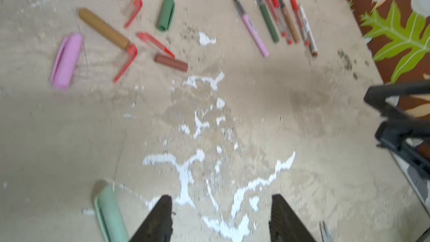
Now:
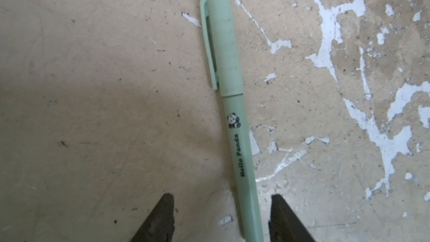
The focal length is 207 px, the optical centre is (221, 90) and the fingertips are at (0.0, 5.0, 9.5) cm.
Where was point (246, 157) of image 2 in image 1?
out of view
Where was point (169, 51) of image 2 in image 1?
out of view
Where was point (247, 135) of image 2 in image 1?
out of view
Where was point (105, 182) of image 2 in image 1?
out of view
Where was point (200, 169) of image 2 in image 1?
out of view
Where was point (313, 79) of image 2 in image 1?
[179, 213]
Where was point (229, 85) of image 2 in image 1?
out of view
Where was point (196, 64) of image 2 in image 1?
out of view
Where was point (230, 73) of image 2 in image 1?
out of view
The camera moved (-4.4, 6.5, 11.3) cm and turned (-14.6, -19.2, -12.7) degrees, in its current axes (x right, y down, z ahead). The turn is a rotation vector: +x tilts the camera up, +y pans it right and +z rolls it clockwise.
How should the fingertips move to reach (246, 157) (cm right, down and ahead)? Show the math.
In image 1: out of view, so can't triangulate
Depth by eye ≈ 11.0 cm
Right of the camera ≈ 1.3 cm
Down from the camera ≈ 3.3 cm
Offset = (right, down, depth) − fingertips = (1.3, 3.3, 11.0) − (0.0, 5.0, 9.5) = (1.3, -1.7, 1.5) cm
Between the fingers? no
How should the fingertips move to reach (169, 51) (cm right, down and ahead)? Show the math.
In image 1: out of view, so can't triangulate
Depth by eye ≈ 11.4 cm
Right of the camera ≈ -2.9 cm
Down from the camera ≈ -2.0 cm
Offset = (right, down, depth) − fingertips = (-2.9, -2.0, 11.4) − (0.0, 5.0, 9.5) = (-2.9, -7.0, 1.9) cm
Between the fingers? no
